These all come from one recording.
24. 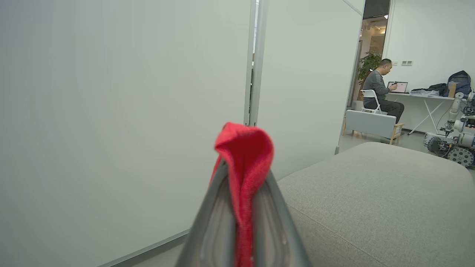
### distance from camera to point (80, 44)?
It's 40.5 centimetres away.

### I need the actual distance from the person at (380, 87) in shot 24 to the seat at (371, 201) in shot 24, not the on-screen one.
About 321.6 centimetres apart.

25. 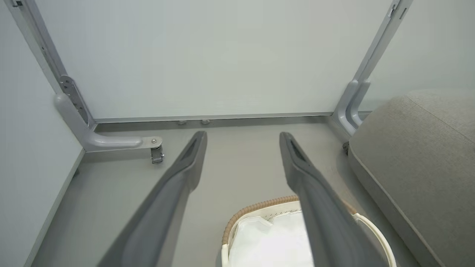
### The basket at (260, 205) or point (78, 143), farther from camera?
Probably point (78, 143).

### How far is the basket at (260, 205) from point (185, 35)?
approx 45.8 centimetres

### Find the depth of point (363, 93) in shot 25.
It's 74.7 centimetres away.

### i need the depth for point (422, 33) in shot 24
I'd say 303.9 centimetres.

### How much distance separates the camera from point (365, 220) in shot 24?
Roughly 44.6 centimetres from the viewpoint.

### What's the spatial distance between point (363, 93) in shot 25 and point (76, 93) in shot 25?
I get 102.2 centimetres.

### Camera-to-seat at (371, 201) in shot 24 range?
The depth is 50.8 centimetres.

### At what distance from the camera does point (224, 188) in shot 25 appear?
Maybe 54.4 centimetres.

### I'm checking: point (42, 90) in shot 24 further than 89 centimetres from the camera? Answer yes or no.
No

